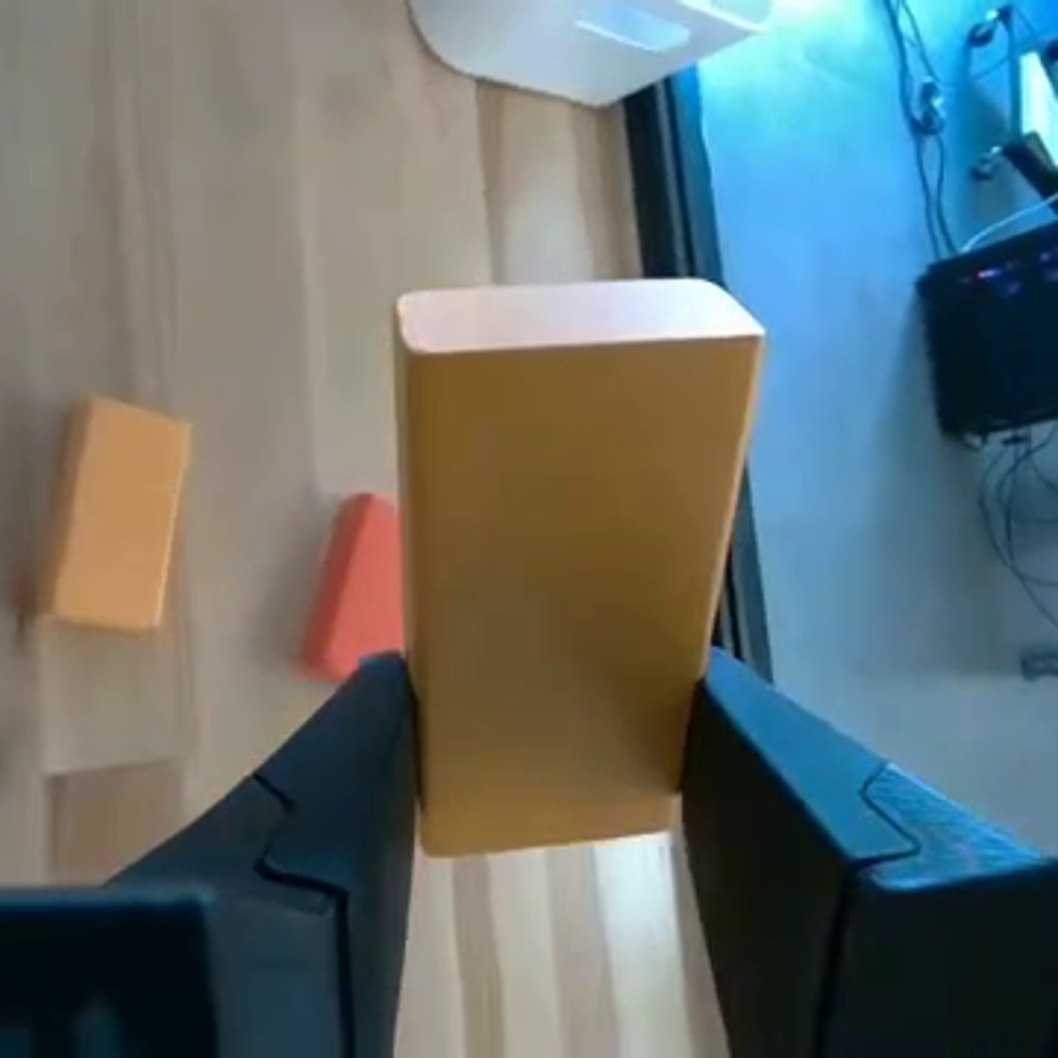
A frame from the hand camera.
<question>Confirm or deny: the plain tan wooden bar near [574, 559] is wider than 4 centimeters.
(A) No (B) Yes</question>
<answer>A</answer>
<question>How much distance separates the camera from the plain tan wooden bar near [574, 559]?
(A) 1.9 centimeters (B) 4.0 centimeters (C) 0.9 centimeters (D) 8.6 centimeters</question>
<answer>D</answer>
